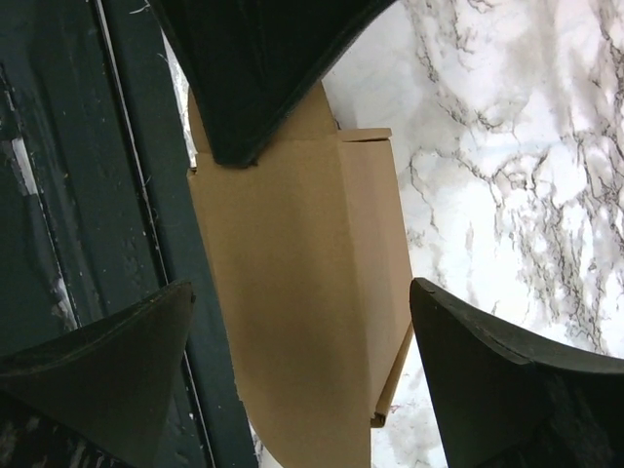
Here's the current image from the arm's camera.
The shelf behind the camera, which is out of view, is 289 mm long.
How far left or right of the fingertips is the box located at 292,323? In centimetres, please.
From here, 0.2cm to the left.
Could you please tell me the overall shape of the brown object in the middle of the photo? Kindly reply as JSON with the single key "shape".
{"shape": "rectangular box"}
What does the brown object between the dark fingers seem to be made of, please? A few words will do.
Thin brown cardboard
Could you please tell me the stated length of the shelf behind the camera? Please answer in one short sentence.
The shelf is 289 mm long.
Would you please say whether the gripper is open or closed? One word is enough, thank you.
Open
